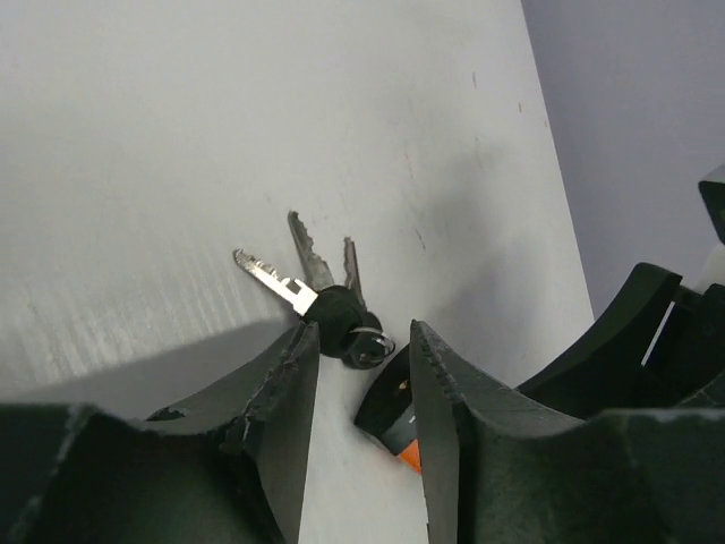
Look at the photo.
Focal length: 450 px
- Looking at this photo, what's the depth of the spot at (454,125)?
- 265 millimetres
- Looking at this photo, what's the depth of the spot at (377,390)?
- 175 millimetres
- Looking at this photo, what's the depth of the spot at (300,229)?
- 162 millimetres
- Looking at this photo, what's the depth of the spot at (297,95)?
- 168 millimetres
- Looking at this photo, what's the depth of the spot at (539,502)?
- 45 millimetres
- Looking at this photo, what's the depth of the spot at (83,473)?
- 34 millimetres
